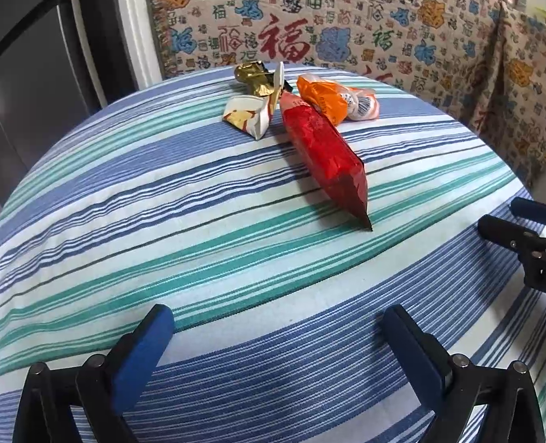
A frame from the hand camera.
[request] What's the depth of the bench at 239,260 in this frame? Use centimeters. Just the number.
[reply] 12.2
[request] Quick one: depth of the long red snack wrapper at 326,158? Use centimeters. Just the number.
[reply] 12.8
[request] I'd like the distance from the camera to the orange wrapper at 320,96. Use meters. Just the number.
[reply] 0.161
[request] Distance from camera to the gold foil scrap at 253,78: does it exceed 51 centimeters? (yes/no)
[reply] no
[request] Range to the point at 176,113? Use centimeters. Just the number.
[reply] 23.7
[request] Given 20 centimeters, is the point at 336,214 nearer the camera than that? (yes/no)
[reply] yes
